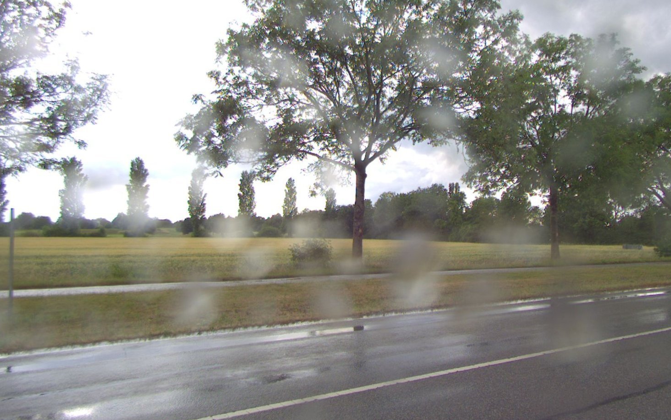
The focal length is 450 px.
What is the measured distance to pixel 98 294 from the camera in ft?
34.1

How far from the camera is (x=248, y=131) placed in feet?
48.6

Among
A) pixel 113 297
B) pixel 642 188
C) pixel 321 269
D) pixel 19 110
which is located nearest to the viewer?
pixel 113 297

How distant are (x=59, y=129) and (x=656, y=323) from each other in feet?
56.3

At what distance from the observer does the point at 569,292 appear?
37.8ft

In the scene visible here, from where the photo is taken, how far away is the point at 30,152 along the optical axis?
1382 centimetres

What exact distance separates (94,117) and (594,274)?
17.8 meters

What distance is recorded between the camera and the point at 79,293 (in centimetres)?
1040

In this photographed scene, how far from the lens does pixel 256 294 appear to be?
1081cm

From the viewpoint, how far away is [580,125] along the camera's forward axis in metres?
20.5

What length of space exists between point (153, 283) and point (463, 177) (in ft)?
65.1

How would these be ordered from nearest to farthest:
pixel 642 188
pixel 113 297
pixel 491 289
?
1. pixel 113 297
2. pixel 491 289
3. pixel 642 188

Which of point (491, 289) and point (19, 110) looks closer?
point (491, 289)

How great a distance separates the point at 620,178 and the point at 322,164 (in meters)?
16.4

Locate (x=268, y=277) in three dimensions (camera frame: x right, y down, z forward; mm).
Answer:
(-1977, 1921, 13357)

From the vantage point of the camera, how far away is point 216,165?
57.0 feet

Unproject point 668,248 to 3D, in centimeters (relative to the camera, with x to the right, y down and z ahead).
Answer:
(2393, 267, 3178)

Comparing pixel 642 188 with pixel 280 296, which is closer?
pixel 280 296

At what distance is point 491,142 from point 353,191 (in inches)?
261

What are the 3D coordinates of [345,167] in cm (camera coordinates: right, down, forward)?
(53, -211, 2348)

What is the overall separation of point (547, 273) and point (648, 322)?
9.17 m

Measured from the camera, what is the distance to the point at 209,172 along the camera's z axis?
17.0 m

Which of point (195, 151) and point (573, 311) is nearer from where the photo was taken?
point (573, 311)
